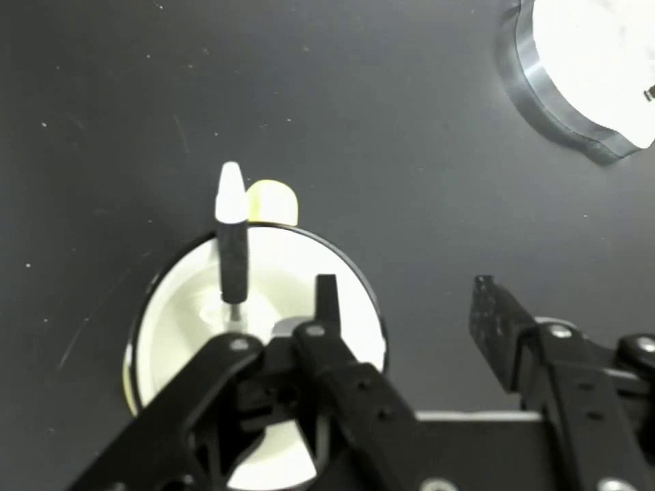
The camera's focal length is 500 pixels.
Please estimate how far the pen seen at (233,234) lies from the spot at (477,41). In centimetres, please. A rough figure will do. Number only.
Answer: 34
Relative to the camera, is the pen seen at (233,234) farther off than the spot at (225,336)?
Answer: yes
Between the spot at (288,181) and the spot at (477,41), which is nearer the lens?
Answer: spot at (288,181)
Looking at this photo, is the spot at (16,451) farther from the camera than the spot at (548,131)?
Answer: no
